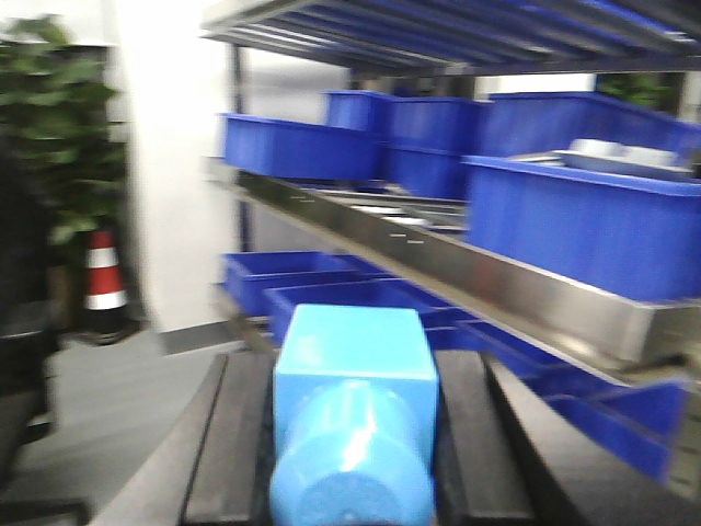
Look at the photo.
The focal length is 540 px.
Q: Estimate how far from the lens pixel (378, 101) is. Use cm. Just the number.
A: 203.4
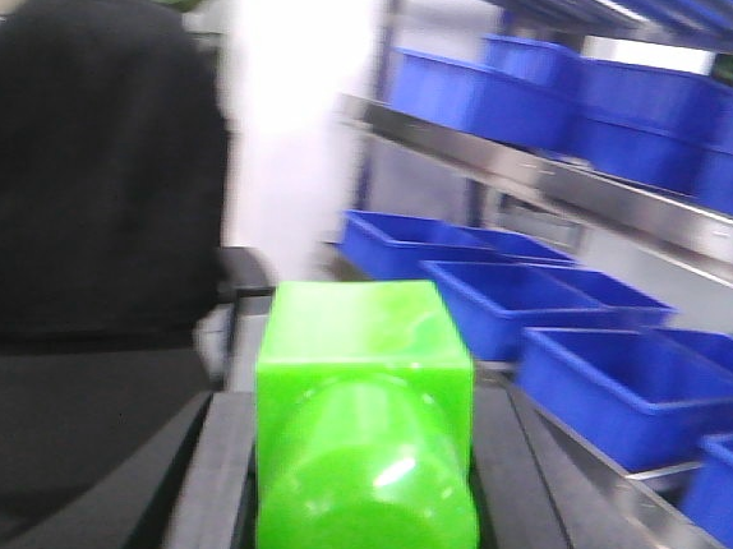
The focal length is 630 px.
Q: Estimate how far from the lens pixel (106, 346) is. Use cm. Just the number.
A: 136.7
